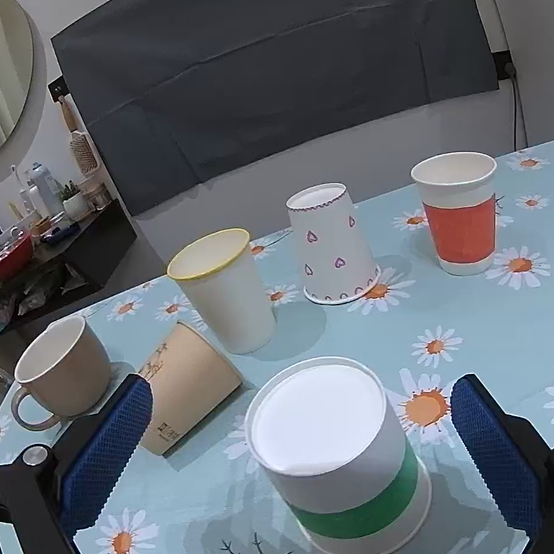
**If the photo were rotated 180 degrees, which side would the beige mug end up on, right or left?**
right

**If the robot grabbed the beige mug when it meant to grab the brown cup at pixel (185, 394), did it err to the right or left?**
left

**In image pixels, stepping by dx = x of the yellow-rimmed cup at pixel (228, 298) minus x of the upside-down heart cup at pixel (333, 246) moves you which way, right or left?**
left

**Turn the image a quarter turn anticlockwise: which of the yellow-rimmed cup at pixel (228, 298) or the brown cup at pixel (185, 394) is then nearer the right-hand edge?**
the brown cup

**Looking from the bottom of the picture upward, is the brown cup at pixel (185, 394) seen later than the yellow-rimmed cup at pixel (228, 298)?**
no

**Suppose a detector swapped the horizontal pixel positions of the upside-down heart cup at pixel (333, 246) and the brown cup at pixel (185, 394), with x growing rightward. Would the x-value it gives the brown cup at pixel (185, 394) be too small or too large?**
too large

